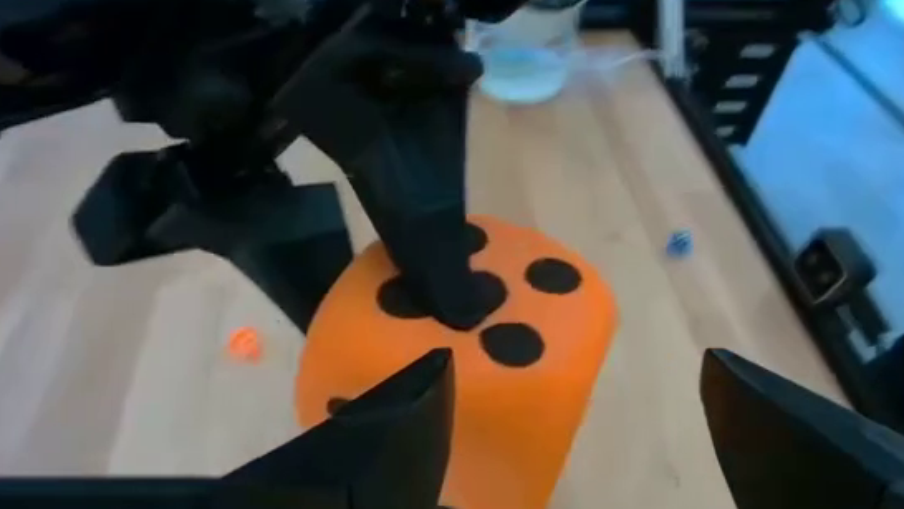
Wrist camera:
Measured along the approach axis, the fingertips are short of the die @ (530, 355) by 3 centimeters.
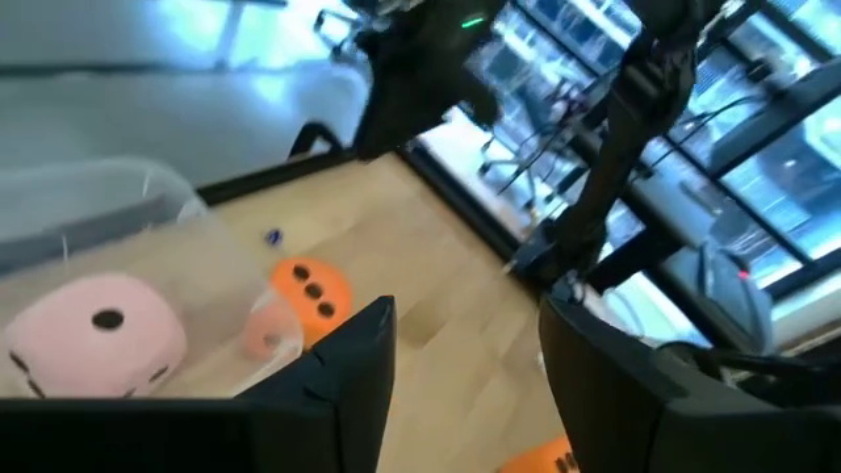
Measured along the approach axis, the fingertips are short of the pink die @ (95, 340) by 14 centimeters.
